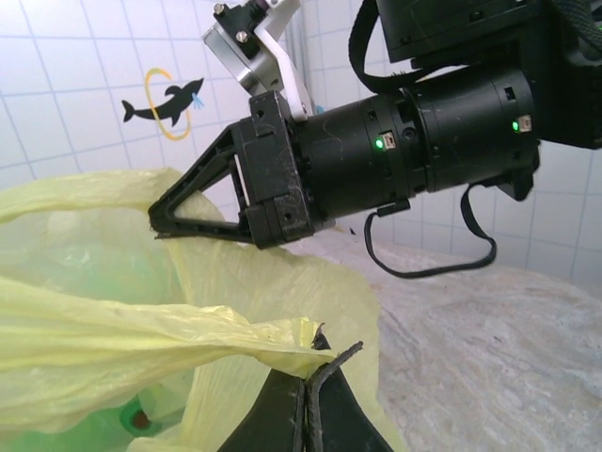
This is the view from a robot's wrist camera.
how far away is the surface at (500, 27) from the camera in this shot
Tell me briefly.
About 0.147 m.
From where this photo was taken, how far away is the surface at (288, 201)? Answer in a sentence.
I'd say 0.156 m.
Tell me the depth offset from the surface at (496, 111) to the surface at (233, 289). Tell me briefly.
About 0.052 m further away.
